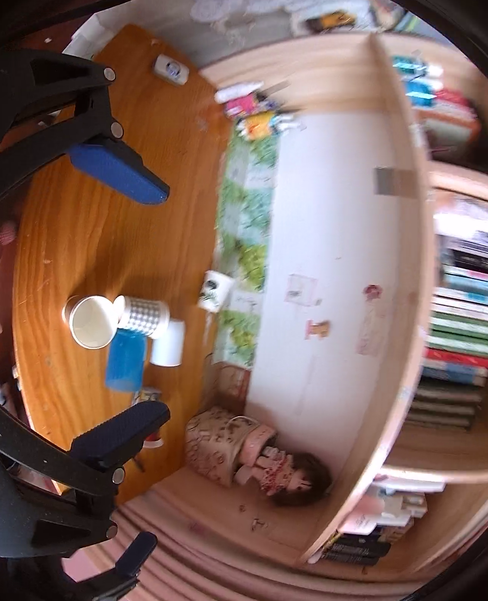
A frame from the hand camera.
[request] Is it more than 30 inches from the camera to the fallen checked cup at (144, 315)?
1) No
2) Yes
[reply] 1
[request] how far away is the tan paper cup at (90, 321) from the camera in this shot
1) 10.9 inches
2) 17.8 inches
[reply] 1
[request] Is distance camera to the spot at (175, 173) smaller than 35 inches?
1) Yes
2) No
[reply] 1
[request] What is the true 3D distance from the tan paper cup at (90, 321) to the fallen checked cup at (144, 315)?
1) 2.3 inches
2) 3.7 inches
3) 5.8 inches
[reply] 2
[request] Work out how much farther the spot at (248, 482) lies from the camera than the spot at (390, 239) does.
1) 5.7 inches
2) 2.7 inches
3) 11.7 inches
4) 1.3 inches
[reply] 2
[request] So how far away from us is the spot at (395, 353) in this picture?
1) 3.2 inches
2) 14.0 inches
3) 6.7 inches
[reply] 2
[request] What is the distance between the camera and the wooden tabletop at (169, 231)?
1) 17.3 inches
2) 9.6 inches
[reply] 1
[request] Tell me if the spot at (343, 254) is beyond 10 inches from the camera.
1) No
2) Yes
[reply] 2
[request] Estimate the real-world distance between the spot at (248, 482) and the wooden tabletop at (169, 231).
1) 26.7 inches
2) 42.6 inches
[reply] 1
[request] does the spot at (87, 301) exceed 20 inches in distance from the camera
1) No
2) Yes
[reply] 1
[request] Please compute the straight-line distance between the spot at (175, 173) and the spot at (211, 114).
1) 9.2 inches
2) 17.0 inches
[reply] 1
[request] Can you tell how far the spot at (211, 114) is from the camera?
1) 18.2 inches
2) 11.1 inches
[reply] 1
